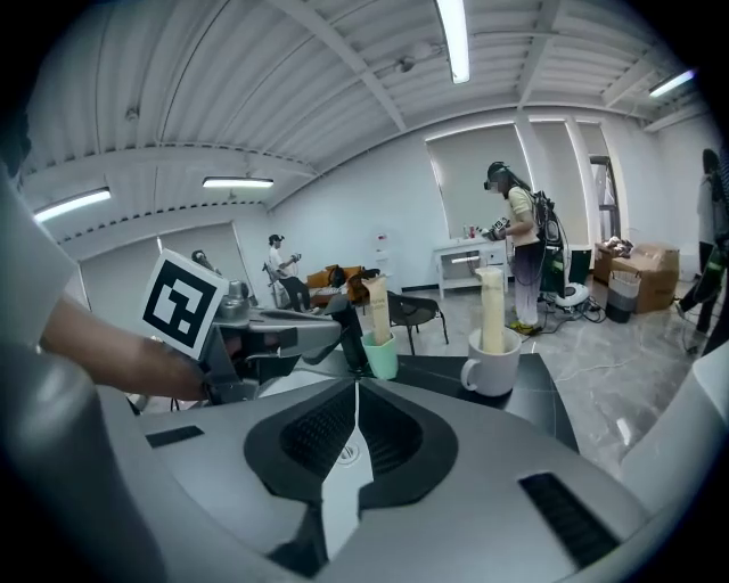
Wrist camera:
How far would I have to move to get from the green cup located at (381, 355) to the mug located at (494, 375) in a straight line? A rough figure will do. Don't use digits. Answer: Nineteen centimetres.
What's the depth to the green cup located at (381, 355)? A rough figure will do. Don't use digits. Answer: Thirty-one centimetres.
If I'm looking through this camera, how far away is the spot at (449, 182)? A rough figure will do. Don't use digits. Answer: Two hundred thirty-two centimetres.
